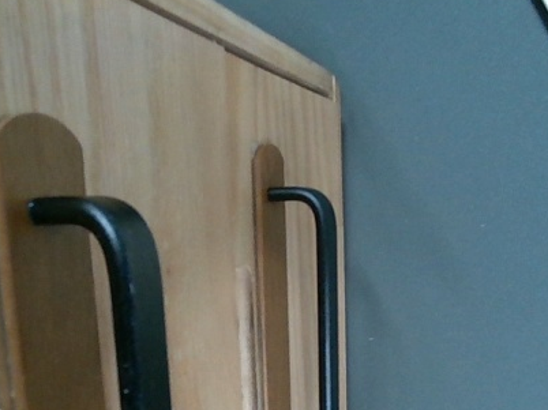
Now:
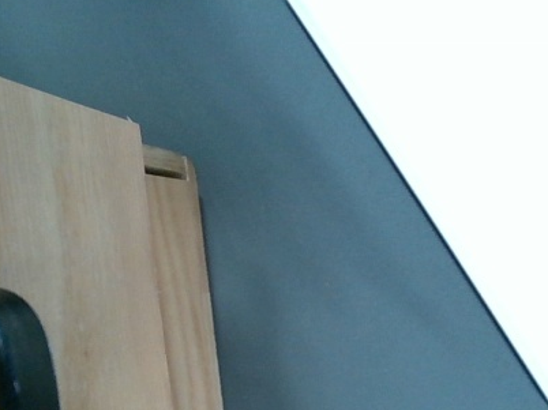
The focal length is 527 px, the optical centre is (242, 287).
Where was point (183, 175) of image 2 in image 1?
[331, 95]
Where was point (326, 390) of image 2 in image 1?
[466, 338]
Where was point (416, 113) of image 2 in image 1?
out of view
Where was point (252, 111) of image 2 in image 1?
[417, 27]
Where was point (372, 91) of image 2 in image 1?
out of view
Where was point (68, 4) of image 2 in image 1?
out of view
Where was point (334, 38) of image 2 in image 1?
out of view
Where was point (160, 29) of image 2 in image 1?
out of view
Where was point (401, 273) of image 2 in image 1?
out of view
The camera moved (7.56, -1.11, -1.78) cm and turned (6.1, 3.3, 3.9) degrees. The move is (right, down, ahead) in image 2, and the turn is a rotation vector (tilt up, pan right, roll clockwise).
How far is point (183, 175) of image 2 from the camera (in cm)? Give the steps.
In image 1: (331, 95)
Lens distortion: small
With the camera's turn undone = (331, 95) rotated by (-6.1, -3.3, -3.9) degrees = (287, 153)
Parallax in x = 287 − 183 = 104 px
Pixels from centre = 287 − 242 = 45 px
Depth = (focal length × move right − pixels from centre × move ahead) ÷ parallax = (527 × 7.56 − 45 × (-1.78)) ÷ 104 = (3984.12 − (-80.1)) ÷ 104 = 4064.22 ÷ 104 = 39.1 cm
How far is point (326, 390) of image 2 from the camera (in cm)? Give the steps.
In image 1: (466, 338)
Lens distortion: small
With the camera's turn undone = (466, 338) rotated by (-6.1, -3.3, -3.9) degrees = (439, 379)
Parallax in x = 439 − 326 = 113 px
Pixels from centre = 439 − 242 = 197 px
Depth = (focal length × move right − pixels from centre × move ahead) ÷ parallax = (527 × 7.56 − 197 × (-1.78)) ÷ 113 = (3984.12 − (-350.66)) ÷ 113 = 4334.78 ÷ 113 = 38.4 cm
